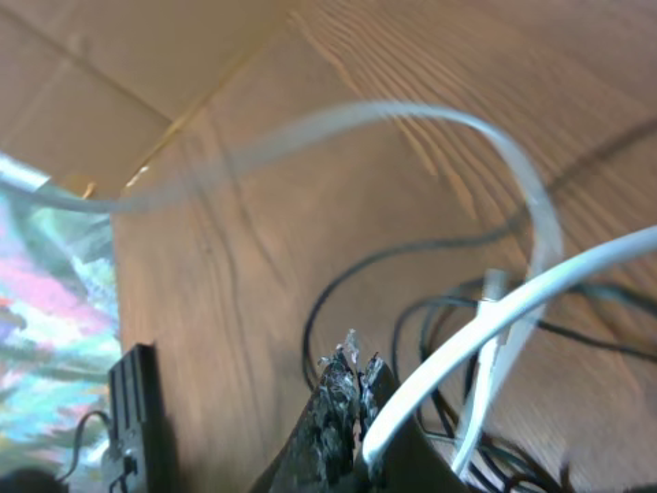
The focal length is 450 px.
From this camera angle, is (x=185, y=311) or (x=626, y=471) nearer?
(x=626, y=471)

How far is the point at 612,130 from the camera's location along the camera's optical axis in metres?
0.310

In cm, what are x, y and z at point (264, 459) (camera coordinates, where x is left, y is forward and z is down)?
(5.5, 38.8, 18.5)

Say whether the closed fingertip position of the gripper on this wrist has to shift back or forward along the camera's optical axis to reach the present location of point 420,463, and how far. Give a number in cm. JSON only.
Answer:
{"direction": "back", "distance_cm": 3.8}

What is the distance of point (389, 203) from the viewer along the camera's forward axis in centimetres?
41.1

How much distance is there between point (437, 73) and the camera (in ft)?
1.439

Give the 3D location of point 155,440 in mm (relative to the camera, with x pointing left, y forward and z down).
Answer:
(178, 464, 200)

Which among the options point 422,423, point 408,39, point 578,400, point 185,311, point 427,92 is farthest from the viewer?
point 185,311

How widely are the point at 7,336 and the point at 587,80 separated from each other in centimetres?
110.7

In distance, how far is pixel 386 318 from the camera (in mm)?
366

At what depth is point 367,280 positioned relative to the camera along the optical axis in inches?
15.49

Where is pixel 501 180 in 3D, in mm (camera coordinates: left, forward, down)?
(-139, 349, -53)

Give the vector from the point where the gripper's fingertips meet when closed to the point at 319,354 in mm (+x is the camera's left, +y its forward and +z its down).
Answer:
(11, 300, 61)

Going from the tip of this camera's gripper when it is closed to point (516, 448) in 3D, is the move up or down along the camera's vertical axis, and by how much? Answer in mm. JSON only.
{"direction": "down", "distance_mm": 92}

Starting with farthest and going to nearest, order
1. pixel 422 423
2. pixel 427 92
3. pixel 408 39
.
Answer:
pixel 408 39, pixel 427 92, pixel 422 423

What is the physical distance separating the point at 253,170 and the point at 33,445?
1169mm

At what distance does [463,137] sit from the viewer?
389 mm

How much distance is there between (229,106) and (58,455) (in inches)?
47.69

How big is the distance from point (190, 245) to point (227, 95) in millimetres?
259

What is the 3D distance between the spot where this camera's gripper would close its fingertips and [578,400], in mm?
229

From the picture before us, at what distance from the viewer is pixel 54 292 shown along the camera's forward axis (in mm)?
908

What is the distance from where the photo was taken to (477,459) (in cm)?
28.3

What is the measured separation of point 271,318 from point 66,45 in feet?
1.640

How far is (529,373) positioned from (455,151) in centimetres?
19.8

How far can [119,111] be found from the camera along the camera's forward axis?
27.96 inches

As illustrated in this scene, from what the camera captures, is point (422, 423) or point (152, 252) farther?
point (152, 252)

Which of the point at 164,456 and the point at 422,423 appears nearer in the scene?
the point at 422,423
